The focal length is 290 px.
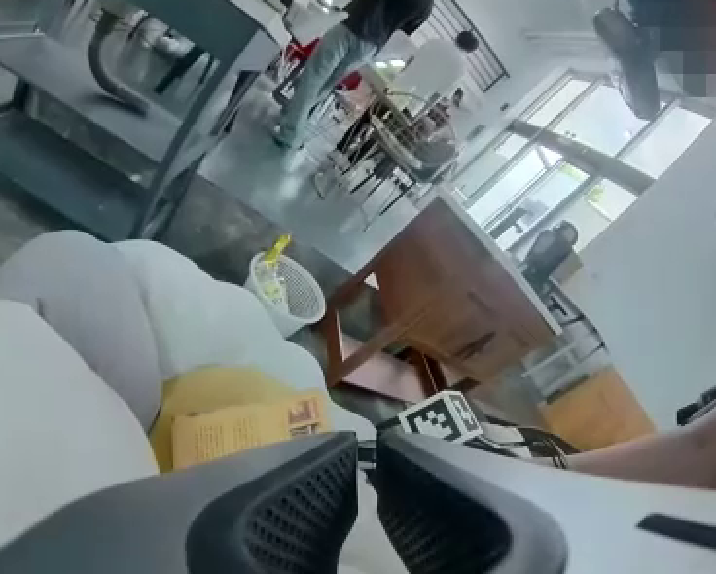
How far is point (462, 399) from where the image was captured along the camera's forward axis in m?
0.37

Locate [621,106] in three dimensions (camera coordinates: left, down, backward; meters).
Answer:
(-4.202, -2.943, -3.285)

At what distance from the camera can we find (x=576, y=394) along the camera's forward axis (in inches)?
91.48

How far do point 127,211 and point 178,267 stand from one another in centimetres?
37.6

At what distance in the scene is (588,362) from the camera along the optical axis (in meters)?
2.33

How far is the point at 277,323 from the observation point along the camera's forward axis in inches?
32.95

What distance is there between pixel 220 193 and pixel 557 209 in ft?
14.17

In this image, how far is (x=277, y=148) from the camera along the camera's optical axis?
1614 mm

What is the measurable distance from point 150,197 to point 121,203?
0.35m

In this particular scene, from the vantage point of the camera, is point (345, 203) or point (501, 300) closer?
point (501, 300)

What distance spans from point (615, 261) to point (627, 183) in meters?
1.37

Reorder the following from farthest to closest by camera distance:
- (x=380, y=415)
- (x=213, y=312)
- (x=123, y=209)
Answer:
(x=380, y=415) > (x=123, y=209) > (x=213, y=312)

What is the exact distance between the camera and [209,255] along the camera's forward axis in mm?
1036

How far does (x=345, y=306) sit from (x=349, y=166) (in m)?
1.67

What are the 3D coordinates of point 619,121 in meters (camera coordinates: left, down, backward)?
(-4.013, -2.585, -3.249)

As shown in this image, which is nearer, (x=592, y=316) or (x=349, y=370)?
(x=349, y=370)

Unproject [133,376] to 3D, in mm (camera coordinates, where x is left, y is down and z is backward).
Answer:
(321, 127, -355)

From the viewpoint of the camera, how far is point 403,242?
3.432ft

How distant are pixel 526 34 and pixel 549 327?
23.610ft

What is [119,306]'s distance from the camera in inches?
13.84

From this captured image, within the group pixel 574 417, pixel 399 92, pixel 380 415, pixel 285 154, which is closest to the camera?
pixel 380 415

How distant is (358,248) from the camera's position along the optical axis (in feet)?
4.78

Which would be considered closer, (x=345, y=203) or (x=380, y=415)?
(x=380, y=415)
